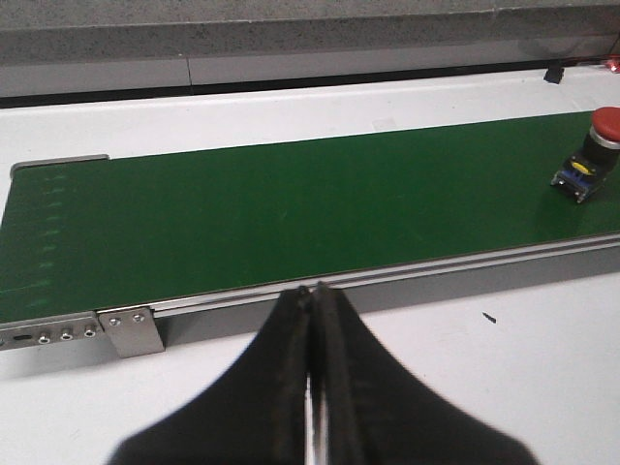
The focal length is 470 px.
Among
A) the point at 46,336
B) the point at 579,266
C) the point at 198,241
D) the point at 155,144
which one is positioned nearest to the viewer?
the point at 46,336

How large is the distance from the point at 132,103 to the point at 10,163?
0.478ft

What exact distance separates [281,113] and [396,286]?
10.29 inches

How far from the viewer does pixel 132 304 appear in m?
0.326

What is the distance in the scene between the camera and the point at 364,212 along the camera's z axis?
391 millimetres

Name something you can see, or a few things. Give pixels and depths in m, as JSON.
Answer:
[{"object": "red button", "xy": [591, 154], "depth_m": 0.385}, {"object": "belt", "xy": [292, 214], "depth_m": 0.385}]

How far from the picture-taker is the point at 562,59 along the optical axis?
2.210 feet

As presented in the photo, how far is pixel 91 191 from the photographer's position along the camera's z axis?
1.278 feet

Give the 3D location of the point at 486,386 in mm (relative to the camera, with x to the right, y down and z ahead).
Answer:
(137, 137, 374)

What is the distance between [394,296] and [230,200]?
6.61 inches

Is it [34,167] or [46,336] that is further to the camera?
[34,167]

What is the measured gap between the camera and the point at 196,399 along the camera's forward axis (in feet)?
0.229

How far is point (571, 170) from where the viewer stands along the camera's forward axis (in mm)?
399

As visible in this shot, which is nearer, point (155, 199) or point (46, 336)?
point (46, 336)

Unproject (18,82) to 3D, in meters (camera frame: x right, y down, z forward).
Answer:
(-0.327, -0.144, 0.537)

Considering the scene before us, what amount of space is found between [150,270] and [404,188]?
217mm

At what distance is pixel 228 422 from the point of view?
0.063 m

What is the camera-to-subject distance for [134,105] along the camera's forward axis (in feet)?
1.860
